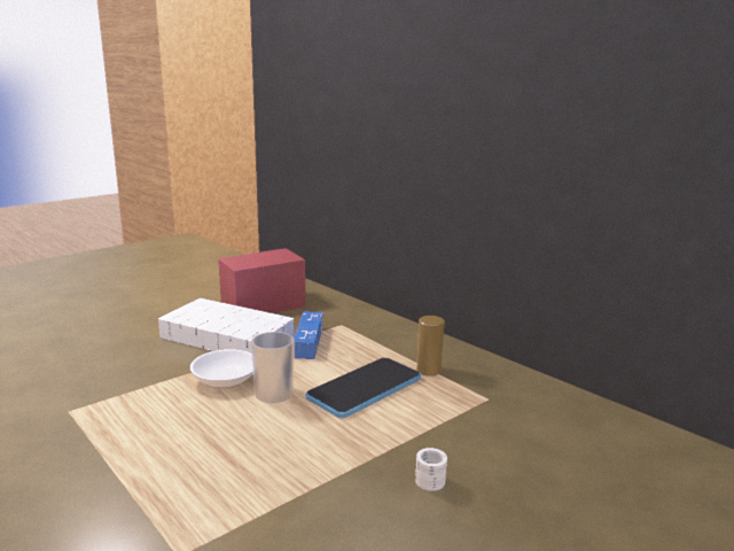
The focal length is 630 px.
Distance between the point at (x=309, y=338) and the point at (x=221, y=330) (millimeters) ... 126
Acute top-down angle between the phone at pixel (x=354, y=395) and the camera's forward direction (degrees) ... 45
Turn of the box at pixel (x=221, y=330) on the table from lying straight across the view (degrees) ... 25
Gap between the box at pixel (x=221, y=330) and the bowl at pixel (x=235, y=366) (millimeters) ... 15
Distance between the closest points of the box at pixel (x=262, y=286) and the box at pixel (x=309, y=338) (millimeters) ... 76
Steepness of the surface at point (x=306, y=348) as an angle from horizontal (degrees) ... 88
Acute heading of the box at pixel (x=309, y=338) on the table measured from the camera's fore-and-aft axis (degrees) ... 2
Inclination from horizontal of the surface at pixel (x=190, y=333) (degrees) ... 89
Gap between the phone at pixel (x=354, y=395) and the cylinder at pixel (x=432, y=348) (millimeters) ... 6
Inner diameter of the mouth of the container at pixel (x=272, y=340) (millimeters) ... 47
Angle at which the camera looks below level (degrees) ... 19
